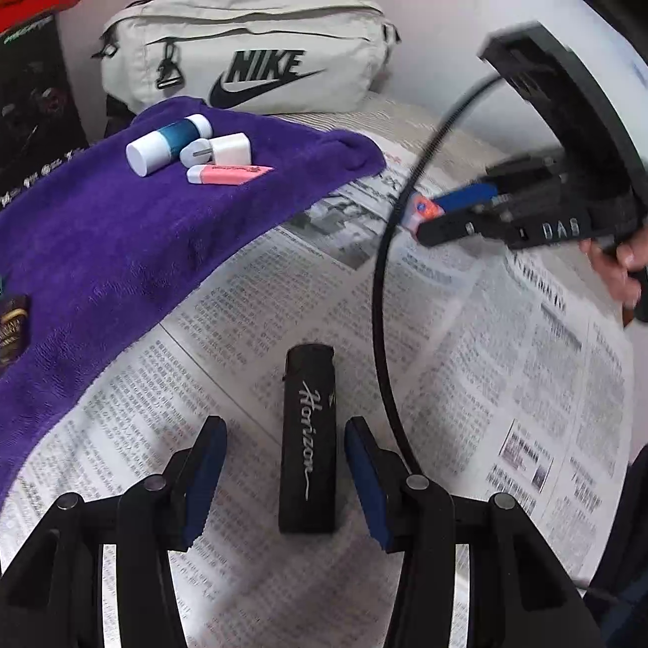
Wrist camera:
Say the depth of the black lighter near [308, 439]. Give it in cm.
11.0
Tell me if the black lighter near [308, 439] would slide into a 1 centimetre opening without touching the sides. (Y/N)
N
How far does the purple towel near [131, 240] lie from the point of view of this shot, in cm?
17.7
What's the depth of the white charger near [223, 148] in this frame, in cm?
19.3
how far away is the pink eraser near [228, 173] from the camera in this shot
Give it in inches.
7.7
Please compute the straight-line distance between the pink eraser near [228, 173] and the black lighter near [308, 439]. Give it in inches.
7.4
